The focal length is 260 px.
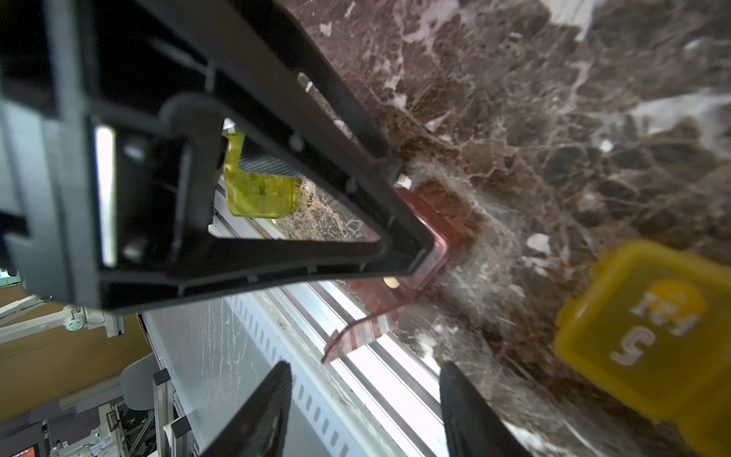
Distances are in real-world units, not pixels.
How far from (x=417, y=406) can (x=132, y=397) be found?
5.727 feet

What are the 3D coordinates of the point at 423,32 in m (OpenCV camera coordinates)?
(0.028, -0.084, 0.117)

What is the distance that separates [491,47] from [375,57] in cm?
5.8

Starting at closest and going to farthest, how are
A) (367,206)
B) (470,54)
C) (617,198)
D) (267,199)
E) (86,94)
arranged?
(86,94), (367,206), (617,198), (470,54), (267,199)

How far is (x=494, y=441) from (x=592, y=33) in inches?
4.59

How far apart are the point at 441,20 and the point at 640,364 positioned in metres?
0.133

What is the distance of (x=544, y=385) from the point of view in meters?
0.106

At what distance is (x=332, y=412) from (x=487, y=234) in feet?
0.569

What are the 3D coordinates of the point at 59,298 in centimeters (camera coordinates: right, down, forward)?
(-6.2, 1.3, 5.3)

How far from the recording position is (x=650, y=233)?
81 millimetres

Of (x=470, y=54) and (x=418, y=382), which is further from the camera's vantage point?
(x=418, y=382)

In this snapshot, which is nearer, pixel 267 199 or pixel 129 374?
pixel 267 199

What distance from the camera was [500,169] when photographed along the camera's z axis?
0.345 ft

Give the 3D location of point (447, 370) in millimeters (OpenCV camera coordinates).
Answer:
(29, 45, 88)

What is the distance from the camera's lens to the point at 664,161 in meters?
0.077

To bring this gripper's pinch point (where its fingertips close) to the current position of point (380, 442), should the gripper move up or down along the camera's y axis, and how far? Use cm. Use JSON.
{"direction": "down", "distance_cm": 8.1}

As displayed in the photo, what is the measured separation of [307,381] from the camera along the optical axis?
214mm

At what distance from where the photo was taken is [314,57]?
10.0cm

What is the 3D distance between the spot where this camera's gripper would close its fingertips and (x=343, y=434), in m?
0.136

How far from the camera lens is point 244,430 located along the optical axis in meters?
0.064

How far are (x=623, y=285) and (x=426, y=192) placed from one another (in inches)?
3.01

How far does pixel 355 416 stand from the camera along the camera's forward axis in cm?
18.1

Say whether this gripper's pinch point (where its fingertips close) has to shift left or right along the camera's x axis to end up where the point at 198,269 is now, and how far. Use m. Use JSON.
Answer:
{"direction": "left", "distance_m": 0.040}

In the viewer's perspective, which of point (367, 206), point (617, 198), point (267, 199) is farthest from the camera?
point (267, 199)

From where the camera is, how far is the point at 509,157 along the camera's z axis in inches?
4.04

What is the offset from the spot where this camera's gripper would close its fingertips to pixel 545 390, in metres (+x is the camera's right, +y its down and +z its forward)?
(0.075, 0.012, 0.011)

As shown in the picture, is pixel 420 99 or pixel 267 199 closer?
pixel 420 99
